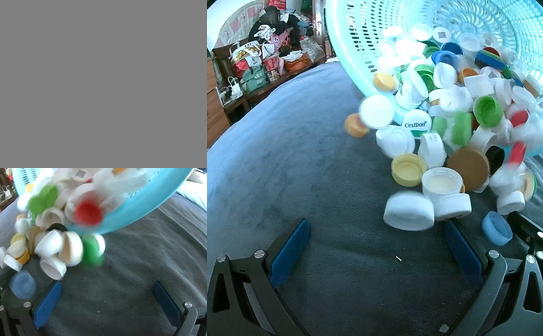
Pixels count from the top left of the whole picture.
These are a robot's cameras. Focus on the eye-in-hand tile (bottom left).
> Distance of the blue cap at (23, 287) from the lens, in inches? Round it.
4 in
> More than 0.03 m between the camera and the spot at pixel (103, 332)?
yes
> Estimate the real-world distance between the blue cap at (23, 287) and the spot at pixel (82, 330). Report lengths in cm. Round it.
8 cm
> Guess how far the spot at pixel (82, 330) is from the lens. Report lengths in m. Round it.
0.08 m
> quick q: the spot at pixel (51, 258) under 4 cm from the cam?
no
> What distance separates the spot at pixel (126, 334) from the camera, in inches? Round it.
3 in
